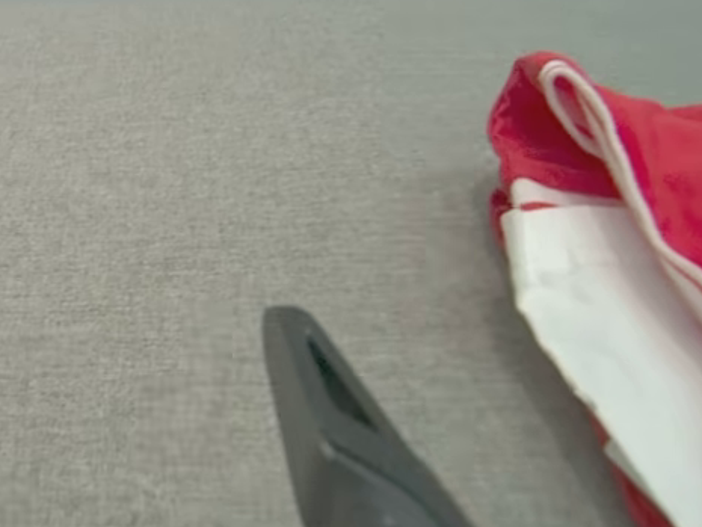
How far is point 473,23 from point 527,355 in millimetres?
203

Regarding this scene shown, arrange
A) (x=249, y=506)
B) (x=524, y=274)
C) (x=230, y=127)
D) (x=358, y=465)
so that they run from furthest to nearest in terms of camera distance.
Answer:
(x=230, y=127) → (x=524, y=274) → (x=249, y=506) → (x=358, y=465)

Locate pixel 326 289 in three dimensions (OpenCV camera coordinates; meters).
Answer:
(-0.007, 0.007, 0.208)

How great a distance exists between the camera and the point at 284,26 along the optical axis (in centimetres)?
34.9

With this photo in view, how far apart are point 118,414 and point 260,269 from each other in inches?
2.43

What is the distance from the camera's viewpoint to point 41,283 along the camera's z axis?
0.20 metres

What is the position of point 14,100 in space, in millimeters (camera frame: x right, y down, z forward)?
(-131, -66, 272)

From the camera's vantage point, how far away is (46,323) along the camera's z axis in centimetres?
18.4

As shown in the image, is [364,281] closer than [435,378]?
No

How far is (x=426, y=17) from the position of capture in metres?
0.36

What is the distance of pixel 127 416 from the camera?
168 millimetres

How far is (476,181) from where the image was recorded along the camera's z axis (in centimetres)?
25.4

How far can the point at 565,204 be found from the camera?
203mm

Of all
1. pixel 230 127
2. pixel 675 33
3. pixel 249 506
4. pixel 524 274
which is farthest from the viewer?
pixel 675 33

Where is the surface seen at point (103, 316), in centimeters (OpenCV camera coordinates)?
(-6.5, 1.4, 19.0)

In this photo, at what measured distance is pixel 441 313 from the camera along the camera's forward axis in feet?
0.68

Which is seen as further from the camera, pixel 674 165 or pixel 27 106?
pixel 27 106

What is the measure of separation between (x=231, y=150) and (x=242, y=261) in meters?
0.06

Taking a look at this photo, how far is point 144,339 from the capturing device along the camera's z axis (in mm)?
186

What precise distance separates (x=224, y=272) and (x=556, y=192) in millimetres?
86

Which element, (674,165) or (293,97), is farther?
(293,97)

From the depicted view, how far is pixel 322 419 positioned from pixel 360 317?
11.7cm

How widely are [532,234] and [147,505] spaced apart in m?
0.11
